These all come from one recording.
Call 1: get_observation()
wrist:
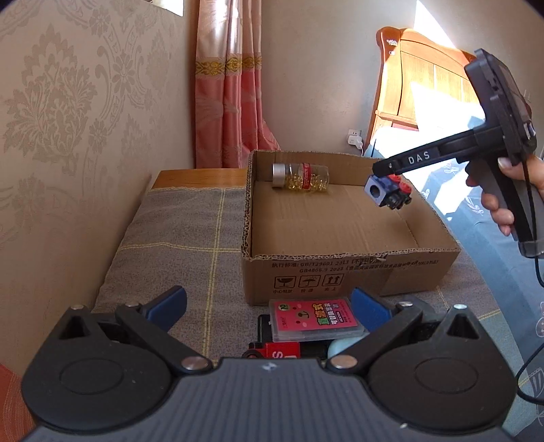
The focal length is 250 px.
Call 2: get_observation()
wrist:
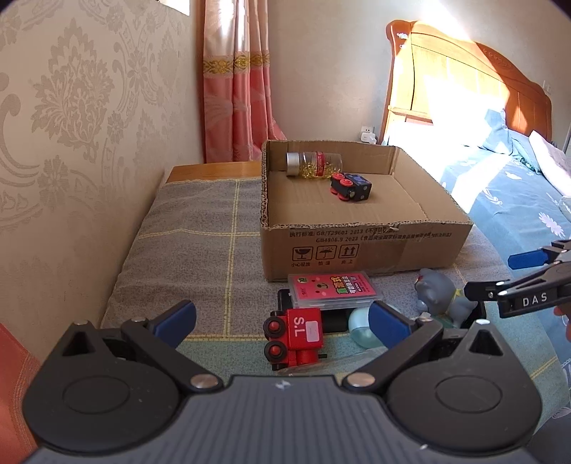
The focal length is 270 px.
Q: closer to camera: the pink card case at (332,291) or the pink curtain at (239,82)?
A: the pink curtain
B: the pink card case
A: B: the pink card case
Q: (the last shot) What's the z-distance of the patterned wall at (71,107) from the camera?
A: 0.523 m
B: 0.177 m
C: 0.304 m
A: B: 0.177 m
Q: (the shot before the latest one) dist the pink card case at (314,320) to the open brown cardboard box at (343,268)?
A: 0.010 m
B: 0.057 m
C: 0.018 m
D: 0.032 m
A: B: 0.057 m
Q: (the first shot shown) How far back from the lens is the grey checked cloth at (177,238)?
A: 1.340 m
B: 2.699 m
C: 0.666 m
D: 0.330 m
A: D: 0.330 m
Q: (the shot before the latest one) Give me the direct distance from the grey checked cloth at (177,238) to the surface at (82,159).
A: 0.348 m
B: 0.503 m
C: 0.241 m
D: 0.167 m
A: D: 0.167 m
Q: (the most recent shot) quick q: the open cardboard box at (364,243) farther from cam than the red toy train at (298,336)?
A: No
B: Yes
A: B: Yes
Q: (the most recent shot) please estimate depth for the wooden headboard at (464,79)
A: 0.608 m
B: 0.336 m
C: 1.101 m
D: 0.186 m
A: C: 1.101 m
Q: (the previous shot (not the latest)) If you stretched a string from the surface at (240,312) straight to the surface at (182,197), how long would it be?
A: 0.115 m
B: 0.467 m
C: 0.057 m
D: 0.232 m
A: D: 0.232 m
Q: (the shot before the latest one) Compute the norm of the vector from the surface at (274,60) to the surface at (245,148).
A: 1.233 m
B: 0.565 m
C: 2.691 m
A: B: 0.565 m
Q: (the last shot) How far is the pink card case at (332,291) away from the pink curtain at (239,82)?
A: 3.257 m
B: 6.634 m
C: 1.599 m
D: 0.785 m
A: D: 0.785 m
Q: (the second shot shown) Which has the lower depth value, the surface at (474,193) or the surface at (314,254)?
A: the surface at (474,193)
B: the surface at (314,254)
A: B: the surface at (314,254)
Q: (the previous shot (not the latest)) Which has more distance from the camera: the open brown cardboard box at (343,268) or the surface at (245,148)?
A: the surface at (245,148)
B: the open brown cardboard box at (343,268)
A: A: the surface at (245,148)
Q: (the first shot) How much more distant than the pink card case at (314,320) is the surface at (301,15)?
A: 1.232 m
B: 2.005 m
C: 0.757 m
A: C: 0.757 m
